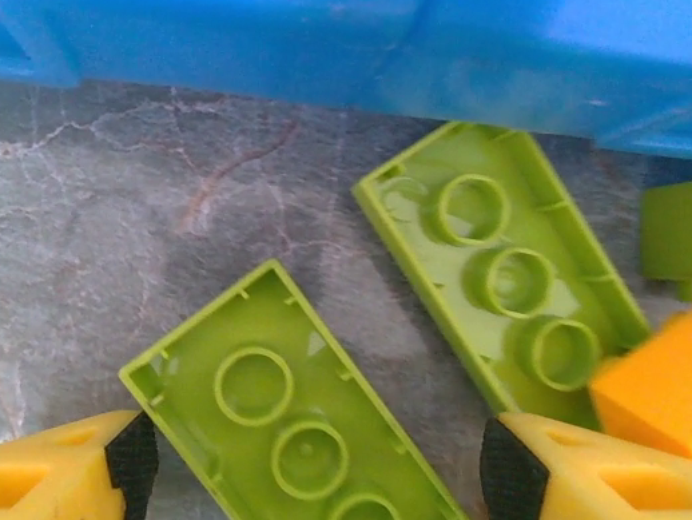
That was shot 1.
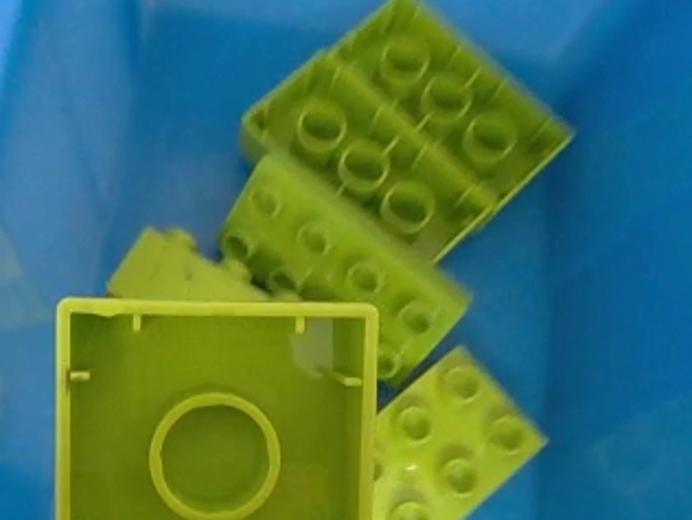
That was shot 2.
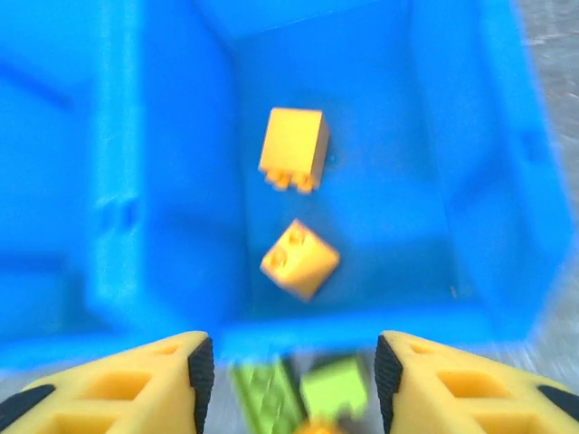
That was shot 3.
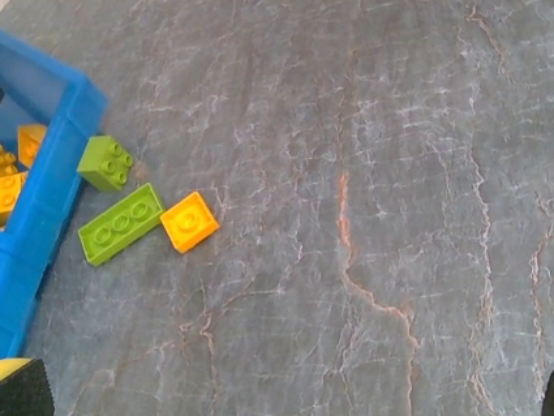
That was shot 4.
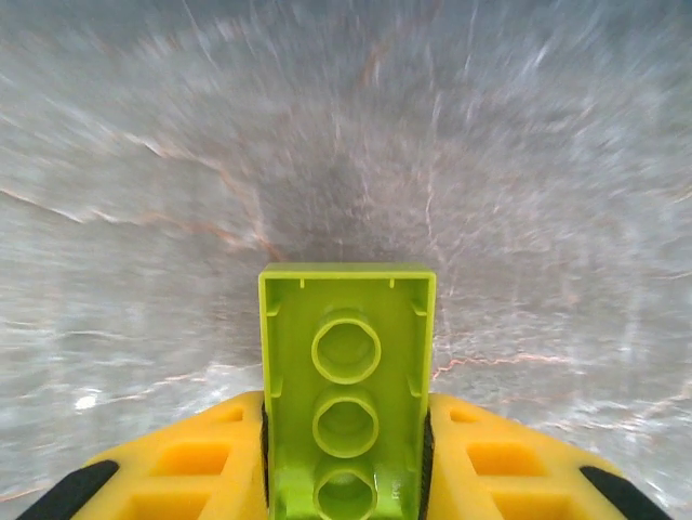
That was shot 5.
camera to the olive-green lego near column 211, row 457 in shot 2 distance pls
approximately 3.5 inches
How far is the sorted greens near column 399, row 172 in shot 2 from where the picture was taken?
approximately 9.5 inches
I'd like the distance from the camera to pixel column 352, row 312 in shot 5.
approximately 3.3 inches
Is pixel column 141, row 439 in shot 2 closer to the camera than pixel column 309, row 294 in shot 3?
yes
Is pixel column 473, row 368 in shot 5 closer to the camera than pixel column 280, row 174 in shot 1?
no
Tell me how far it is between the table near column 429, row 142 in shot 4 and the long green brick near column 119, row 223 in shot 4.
approximately 8.9 inches
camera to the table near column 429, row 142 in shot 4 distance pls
approximately 13.0 inches
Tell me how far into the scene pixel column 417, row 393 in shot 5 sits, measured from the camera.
approximately 3.3 inches
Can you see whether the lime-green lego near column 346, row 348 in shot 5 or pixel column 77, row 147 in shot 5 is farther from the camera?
pixel column 77, row 147 in shot 5
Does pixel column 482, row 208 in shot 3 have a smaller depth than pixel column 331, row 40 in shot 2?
yes
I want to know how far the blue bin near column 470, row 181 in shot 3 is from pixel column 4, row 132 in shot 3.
approximately 11.6 inches
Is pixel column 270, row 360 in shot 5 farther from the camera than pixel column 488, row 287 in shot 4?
no
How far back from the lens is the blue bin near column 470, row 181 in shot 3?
approximately 6.1 inches
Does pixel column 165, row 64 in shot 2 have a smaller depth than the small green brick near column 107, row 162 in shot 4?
yes
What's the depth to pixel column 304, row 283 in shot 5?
approximately 3.3 inches
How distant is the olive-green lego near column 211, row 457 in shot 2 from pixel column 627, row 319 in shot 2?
approximately 5.5 inches
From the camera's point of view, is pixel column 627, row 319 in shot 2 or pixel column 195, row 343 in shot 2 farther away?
pixel column 627, row 319 in shot 2
